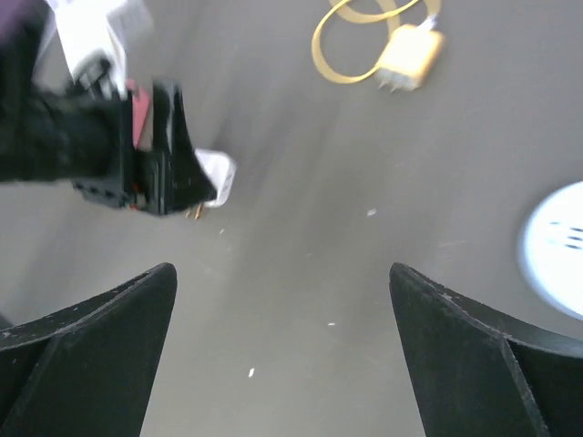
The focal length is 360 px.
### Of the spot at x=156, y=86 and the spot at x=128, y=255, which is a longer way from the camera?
the spot at x=128, y=255

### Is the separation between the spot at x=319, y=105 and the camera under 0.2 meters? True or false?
false

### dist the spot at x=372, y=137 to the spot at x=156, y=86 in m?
approximately 0.197 meters

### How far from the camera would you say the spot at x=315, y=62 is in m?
approximately 0.385 meters

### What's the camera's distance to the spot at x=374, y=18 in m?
approximately 0.372 meters

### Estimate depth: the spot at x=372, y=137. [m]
approximately 0.345 meters

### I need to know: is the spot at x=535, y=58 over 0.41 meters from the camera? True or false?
false

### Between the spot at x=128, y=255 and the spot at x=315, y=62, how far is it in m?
approximately 0.304 meters

